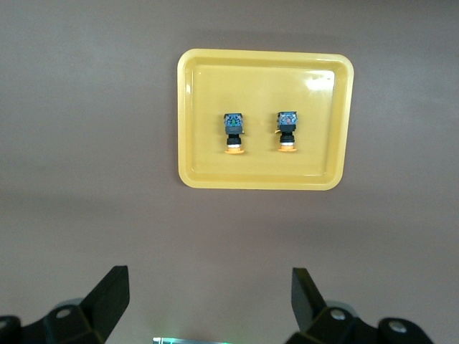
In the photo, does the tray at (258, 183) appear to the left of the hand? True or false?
false
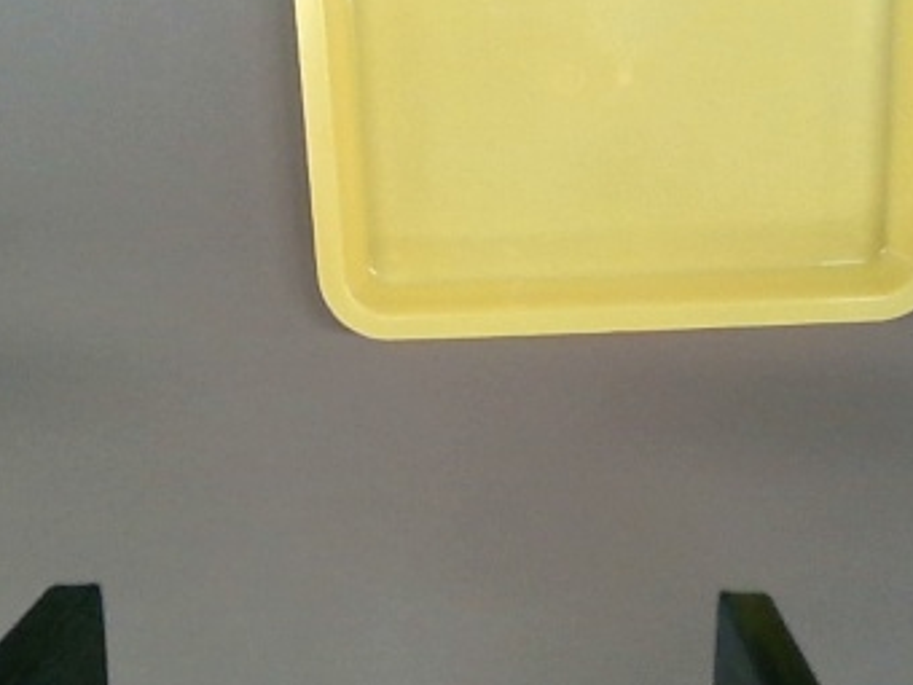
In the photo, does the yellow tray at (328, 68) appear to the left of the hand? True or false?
true
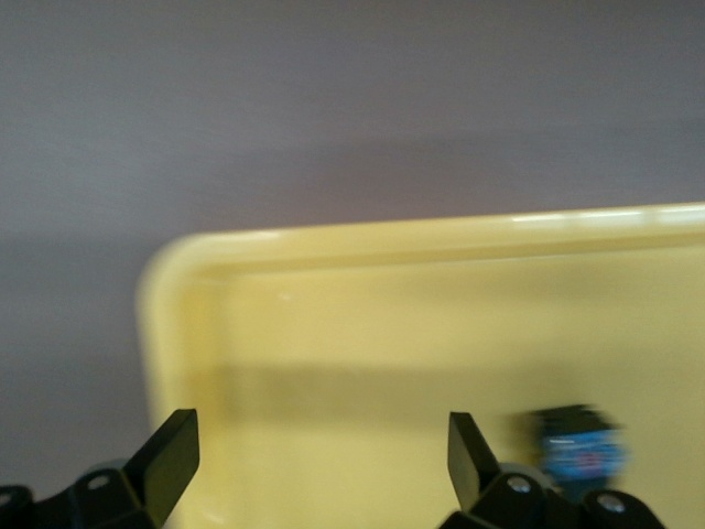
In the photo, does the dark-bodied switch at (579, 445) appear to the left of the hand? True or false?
false
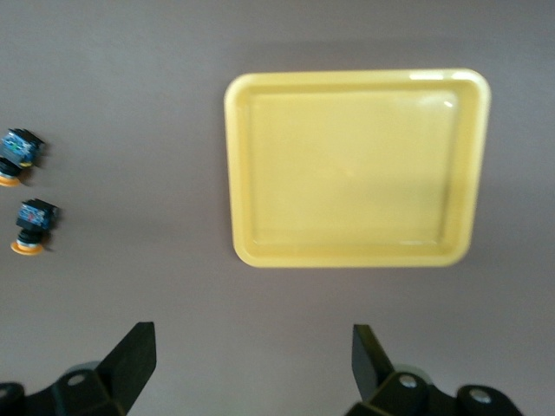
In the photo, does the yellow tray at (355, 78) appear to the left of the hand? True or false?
false
